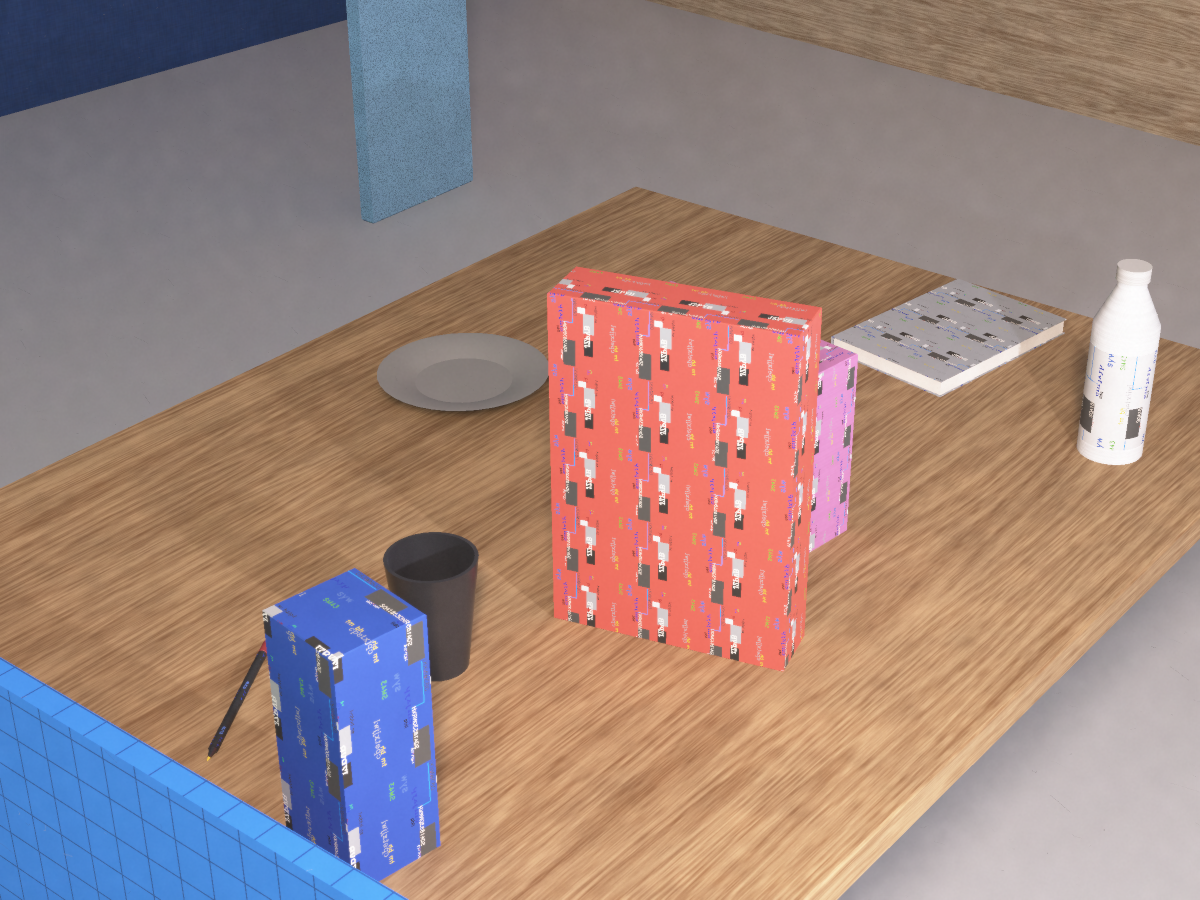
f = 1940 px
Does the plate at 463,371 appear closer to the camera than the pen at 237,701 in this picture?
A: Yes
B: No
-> B
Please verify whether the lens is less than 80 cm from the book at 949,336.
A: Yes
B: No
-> B
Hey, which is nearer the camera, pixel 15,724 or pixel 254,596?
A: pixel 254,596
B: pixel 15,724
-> B
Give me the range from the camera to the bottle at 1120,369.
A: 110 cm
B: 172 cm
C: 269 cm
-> B
